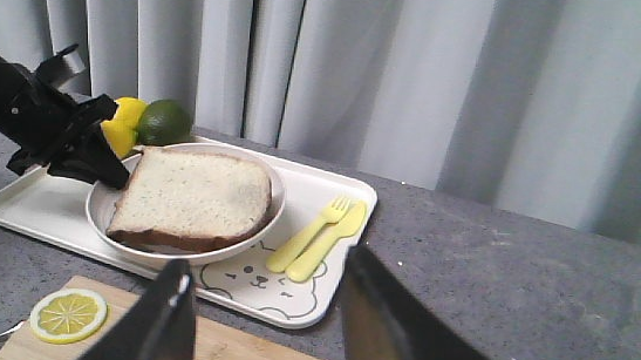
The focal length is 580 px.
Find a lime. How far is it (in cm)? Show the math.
Position in the image: (165, 124)
Edges: (141, 121), (191, 121)
Size in the image = 191 - 141 = 50 px
True size ≈ 6.3 cm
Depth = focal length · true size / size in the image = 580 · 6.3 / 50 = 73.1 cm
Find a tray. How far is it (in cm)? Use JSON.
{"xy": [40, 206], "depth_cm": 61.9}
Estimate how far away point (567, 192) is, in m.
0.697
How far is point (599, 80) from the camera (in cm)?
63.7
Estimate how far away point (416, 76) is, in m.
0.727
